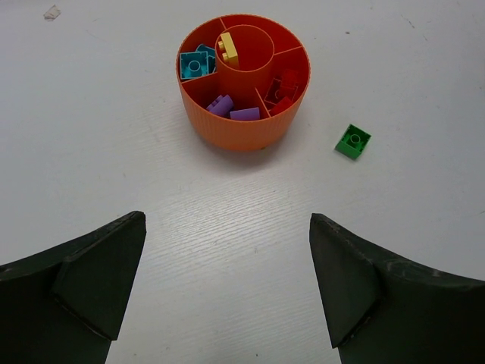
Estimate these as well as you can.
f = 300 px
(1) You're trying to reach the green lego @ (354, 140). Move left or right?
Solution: right
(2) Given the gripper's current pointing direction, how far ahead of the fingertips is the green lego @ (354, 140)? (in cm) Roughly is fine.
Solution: 22
